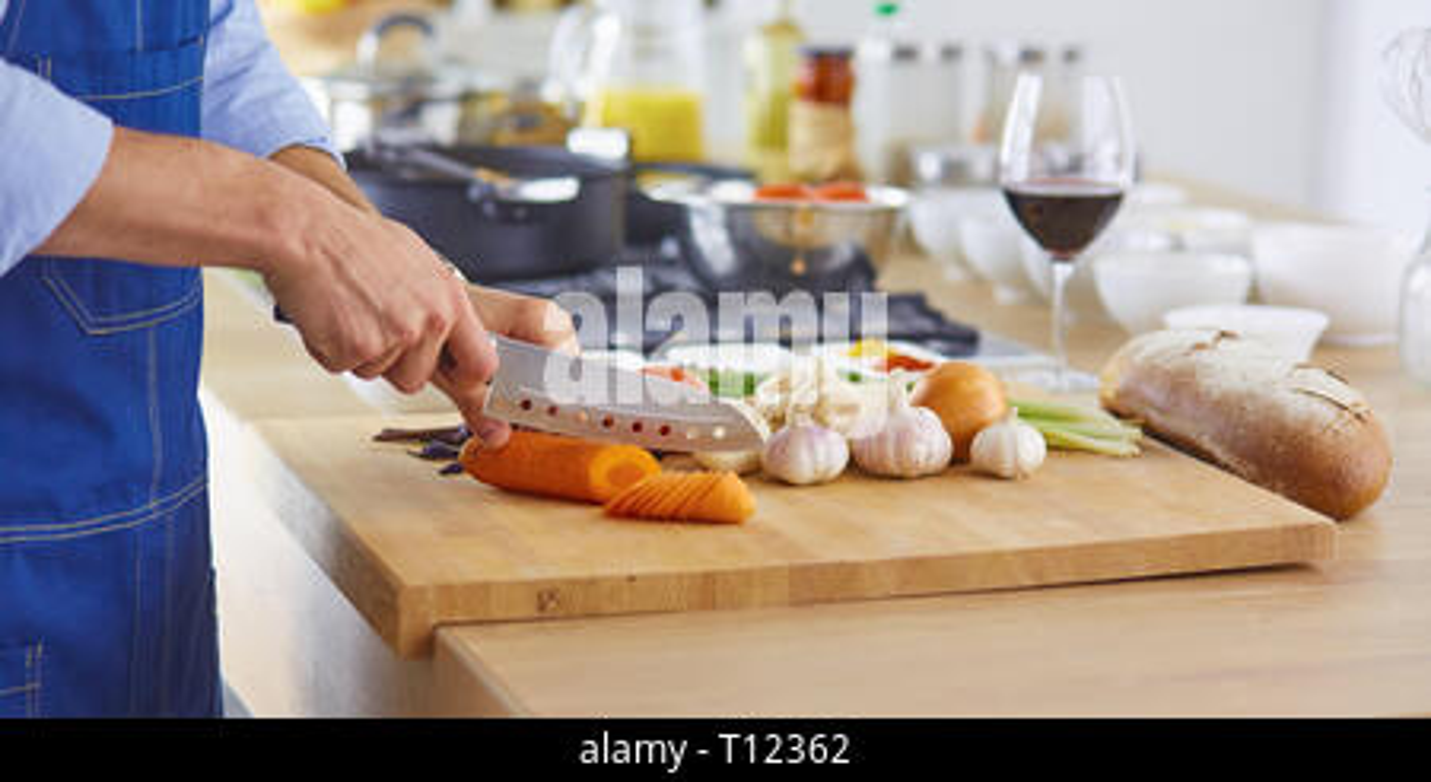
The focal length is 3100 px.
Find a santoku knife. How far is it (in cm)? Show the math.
Pixel: (615, 402)
Endpoints: (494, 379), (767, 433)
Span in the image = √((767 - 494)² + (433 - 379)²) = 278 px
Actual span ≈ 16.5 cm
Depth = focal length · actual span / span in the image = 3100 · 16.5 / 278 = 184.0 cm
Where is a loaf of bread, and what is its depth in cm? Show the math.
Pixel: (1254, 414)
Endpoints: (1114, 357), (1388, 475)
Span in the image = √((1388 - 1114)² + (475 - 357)²) = 298 px
Actual span ≈ 18.5 cm
Depth = focal length · actual span / span in the image = 3100 · 18.5 / 298 = 192.4 cm
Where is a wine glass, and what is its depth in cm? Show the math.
Pixel: (1066, 176)
Endpoints: (1057, 389), (1070, 81)
Span in the image = √((1070 - 1057)² + (389 - 81)²) = 308 px
Actual span ≈ 21.7 cm
Depth = focal length · actual span / span in the image = 3100 · 21.7 / 308 = 218.4 cm
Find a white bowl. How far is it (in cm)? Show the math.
Pixel: (1257, 325)
Endpoints: (1168, 313), (1321, 335)
Span in the image = √((1321 - 1168)² + (335 - 313)²) = 155 px
Actual span ≈ 11.2 cm
Depth = focal length · actual span / span in the image = 3100 · 11.2 / 155 = 224.0 cm
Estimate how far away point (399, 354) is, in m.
1.761
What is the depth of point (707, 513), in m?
1.776
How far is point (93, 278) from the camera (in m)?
1.827
